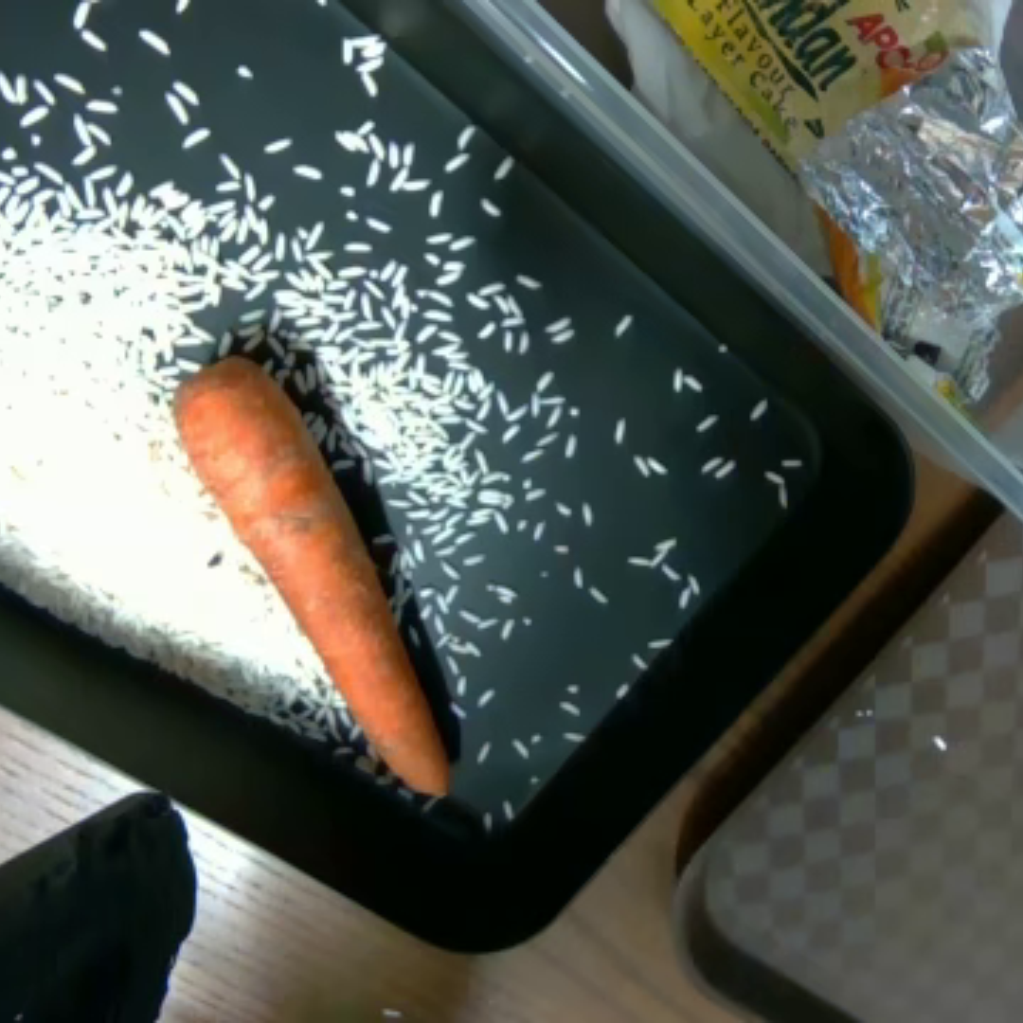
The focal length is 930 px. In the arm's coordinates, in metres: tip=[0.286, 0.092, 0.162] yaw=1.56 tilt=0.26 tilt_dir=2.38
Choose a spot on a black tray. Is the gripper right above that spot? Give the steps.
Black tray: at (473, 885)
Going straight down, the gripper lands at: (497, 473)
Gap right in the image ≈ -0.011 m
Gap up in the image ≈ -0.128 m
Image right, in the arm's axes = (cos(yaw), sin(yaw)) = (cos(1.56), sin(1.56)) = (0.011, 1.000)
Image up, in the arm's axes = (-sin(yaw), cos(yaw)) = (-1.000, 0.011)
Move = gap right · image right + gap up · image up = -0.011 · (0.011, 1.000) + (-0.128) · (-1.000, 0.011) = (0.128, -0.012) m
New position = tip + move = (0.286, 0.092) + (0.128, -0.012) = (0.414, 0.080) m
Length of the move = √(0.128² + (-0.012)²) = 0.129 m
Lined up (within 0.02 m)? 0.129 ≥ 0.02, so no
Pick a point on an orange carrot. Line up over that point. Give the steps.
Orange carrot: at (245, 439)
Going straight down, the gripper lands at: (497, 473)
Gap right in the image ≈ -0.061 m
Gap up in the image ≈ 0.015 m
Image right, in the arm's axes = (cos(yaw), sin(yaw)) = (cos(1.56), sin(1.56)) = (0.011, 1.000)
Image up, in the arm's axes = (-sin(yaw), cos(yaw)) = (-1.000, 0.011)
Move = gap right · image right + gap up · image up = -0.061 · (0.011, 1.000) + 0.015 · (-1.000, 0.011) = (-0.016, -0.061) m
New position = tip + move = (0.286, 0.092) + (-0.016, -0.061) = (0.270, 0.031) m
Length of the move = √((-0.016)² + (-0.061)²) = 0.063 m
Lined up to begin with (within 0.02 m)? 0.063 ≥ 0.02, so no
